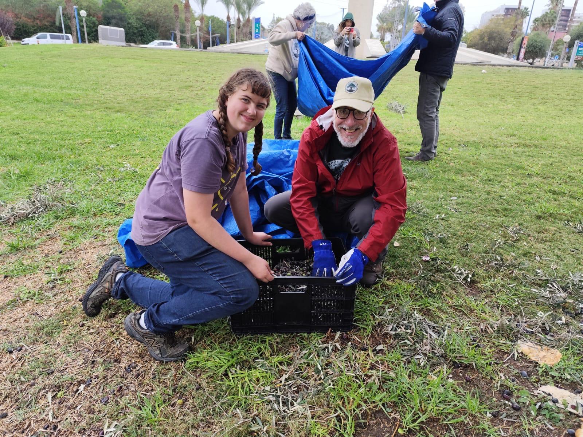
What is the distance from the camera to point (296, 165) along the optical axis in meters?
2.43

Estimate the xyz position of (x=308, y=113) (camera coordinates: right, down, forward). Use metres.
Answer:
(0.22, -1.39, 4.97)

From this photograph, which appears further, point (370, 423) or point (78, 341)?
point (78, 341)

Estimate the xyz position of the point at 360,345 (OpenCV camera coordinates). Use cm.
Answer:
(38, 69, 204)

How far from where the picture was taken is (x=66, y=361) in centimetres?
191

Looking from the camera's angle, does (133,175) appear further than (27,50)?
No

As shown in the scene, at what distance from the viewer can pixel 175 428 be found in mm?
1591

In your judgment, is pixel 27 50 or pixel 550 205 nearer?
pixel 550 205

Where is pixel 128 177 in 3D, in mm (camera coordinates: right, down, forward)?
(-1836, -460, 4227)

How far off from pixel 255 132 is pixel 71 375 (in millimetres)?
1535

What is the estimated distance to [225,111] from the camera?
1.79m

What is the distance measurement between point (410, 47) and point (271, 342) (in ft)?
12.4

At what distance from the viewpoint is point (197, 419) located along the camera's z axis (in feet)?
5.34

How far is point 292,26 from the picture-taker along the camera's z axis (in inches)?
185

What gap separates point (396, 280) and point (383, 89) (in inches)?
114

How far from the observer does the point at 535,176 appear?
14.8 ft

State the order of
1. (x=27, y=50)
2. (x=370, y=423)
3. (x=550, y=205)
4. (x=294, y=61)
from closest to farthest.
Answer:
(x=370, y=423)
(x=550, y=205)
(x=294, y=61)
(x=27, y=50)

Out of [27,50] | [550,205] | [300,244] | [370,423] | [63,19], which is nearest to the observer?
[370,423]

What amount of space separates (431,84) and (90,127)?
5.56 m

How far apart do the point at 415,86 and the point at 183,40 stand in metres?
45.1

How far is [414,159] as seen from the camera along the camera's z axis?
199 inches

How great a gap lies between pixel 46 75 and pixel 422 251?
13415 mm

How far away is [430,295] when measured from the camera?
2.45 m
